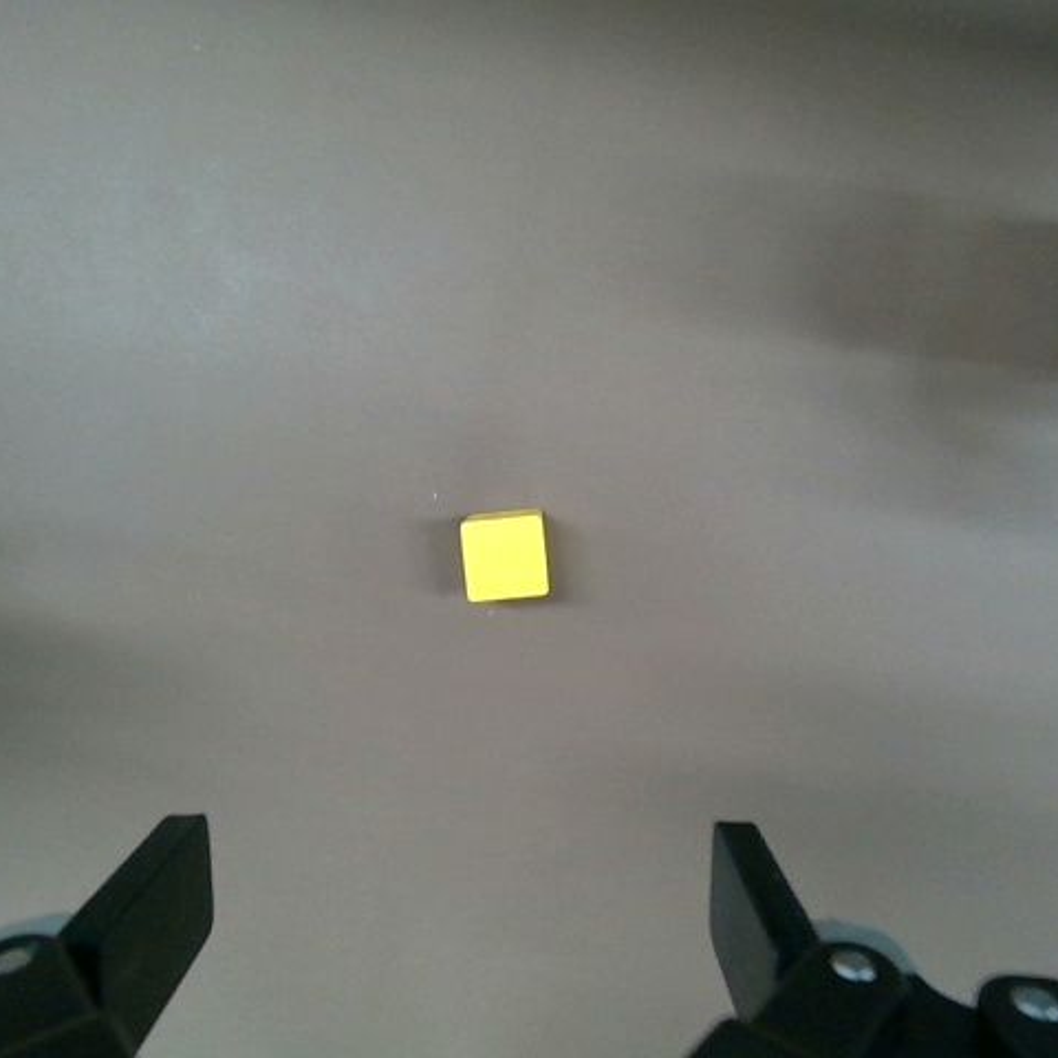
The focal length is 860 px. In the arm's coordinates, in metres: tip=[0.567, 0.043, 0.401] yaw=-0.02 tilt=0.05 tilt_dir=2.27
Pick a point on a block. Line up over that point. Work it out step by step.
Block: at (503, 545)
Spot straight below the gripper: (521, 584)
Gap right in the image: about -0.010 m
Gap up in the image: about 0.024 m
Image right, in the arm's axes = (cos(yaw), sin(yaw)) = (cos(-0.02), sin(-0.02)) = (1.000, -0.020)
Image up, in the arm's axes = (-sin(yaw), cos(yaw)) = (0.020, 1.000)
Move = gap right * image right + gap up * image up = -0.010 * (1.000, -0.020) + 0.024 * (0.020, 1.000) = (-0.010, 0.024) m
Target = tip + move = (0.567, 0.043) + (-0.010, 0.024) = (0.557, 0.067) m
Length of the move = sqrt((-0.010)^2 + 0.024^2) = 0.026 m
Lined up already (within 0.02 m)? 0.026 >= 0.02, so no
